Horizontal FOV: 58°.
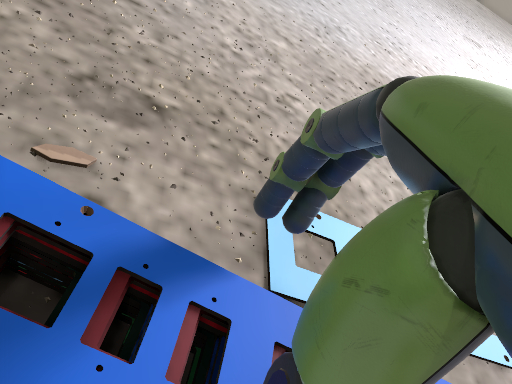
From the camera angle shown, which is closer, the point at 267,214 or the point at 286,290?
the point at 267,214

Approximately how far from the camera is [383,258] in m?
0.08

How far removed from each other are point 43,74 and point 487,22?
1820 mm

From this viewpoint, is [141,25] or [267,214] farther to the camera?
[141,25]

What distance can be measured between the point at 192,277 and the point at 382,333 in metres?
0.12

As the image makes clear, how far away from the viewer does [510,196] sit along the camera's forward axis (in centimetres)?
6.7

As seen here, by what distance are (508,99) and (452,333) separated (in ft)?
0.15

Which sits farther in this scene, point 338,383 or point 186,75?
point 186,75

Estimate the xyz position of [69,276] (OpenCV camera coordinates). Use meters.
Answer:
(-0.078, 0.035, 0.191)

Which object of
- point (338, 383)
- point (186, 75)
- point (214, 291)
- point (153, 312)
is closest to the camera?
point (338, 383)

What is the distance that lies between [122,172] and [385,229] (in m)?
0.21

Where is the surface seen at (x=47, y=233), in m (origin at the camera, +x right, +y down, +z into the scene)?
(-0.080, 0.016, 0.176)

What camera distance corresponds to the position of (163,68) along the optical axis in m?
0.36

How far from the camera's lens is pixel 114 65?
0.33 meters

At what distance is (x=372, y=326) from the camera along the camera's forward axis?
0.268 feet

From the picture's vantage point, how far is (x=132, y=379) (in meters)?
0.15

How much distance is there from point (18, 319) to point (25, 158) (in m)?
0.11

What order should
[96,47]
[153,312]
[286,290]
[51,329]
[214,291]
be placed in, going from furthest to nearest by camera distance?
[96,47] > [286,290] > [214,291] > [153,312] > [51,329]

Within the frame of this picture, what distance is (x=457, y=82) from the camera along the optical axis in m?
0.10

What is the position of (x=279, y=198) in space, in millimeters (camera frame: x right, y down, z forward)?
(11, 3, 212)

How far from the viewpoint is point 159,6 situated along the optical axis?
16.56 inches

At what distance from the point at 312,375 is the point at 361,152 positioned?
120mm

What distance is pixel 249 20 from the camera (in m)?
0.51
